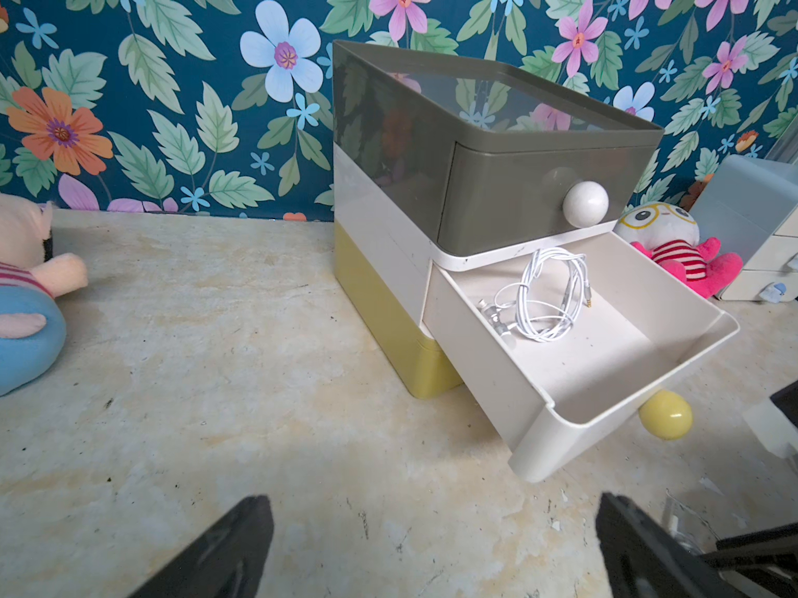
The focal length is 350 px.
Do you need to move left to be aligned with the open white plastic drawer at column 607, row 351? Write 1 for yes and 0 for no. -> 0
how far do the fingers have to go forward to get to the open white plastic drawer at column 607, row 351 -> 6.6 in.
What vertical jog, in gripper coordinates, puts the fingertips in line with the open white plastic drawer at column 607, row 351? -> 2.3 in down.
